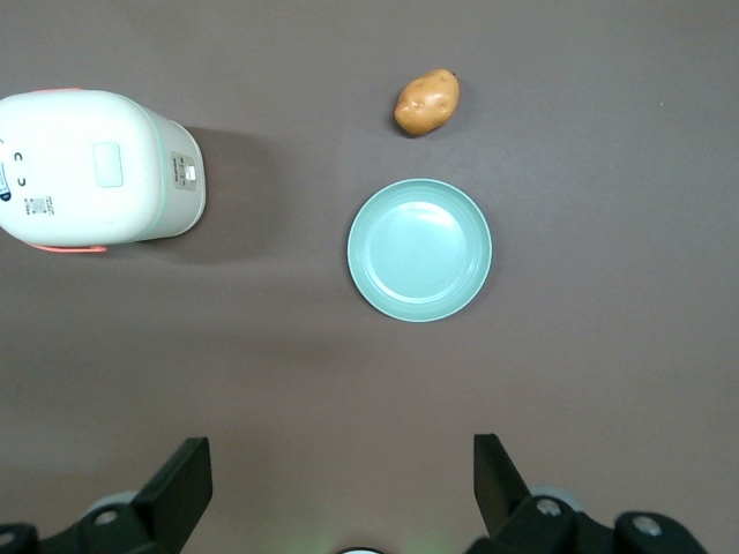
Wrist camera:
Operator: Estimate the pale green plate at pixel column 419, row 248's real width, not how big it looks in the image. In inches, please. A rough figure will do. Reply in plain English.
Robot: The width of the pale green plate at pixel column 419, row 248 is 8 inches.
Operator: The small button at pixel column 109, row 167 or the pale green plate at pixel column 419, row 248: which one is farther away from the camera? Reply in plain English.
Robot: Of the small button at pixel column 109, row 167 and the pale green plate at pixel column 419, row 248, the camera is farther from the pale green plate.
Operator: Measure the potato at pixel column 430, row 98 for me, longest side. In inches, please. A rough figure will do. Reply in plain English.
Robot: The estimate for the length of the potato at pixel column 430, row 98 is 4 inches.
Operator: What's the range from the camera to the potato at pixel column 430, row 98 in inches? A rough figure will do. Reply in plain English.
Robot: The z-distance from the camera to the potato at pixel column 430, row 98 is 22 inches.
